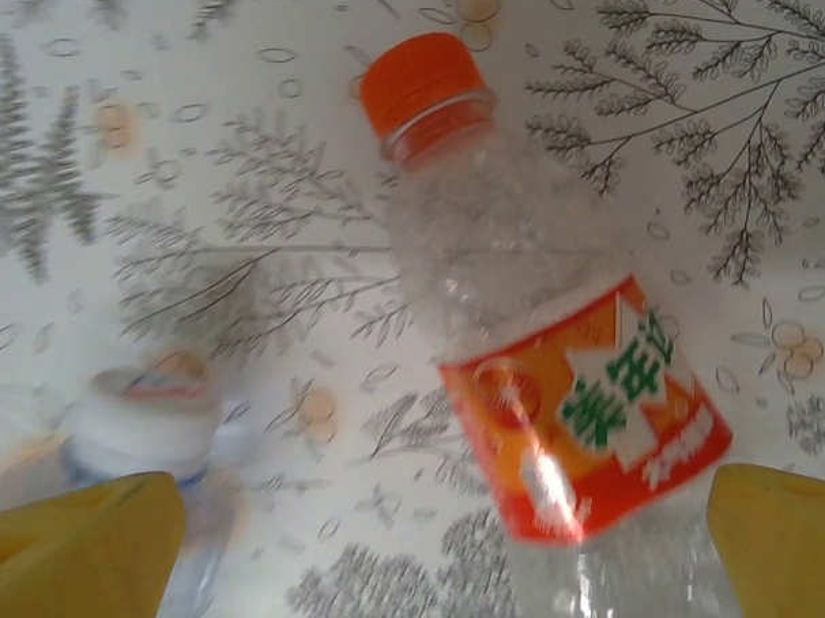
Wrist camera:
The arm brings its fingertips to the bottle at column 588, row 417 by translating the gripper 2.7 centimetres to the right, 0.7 centimetres up and 1.2 centimetres forward.
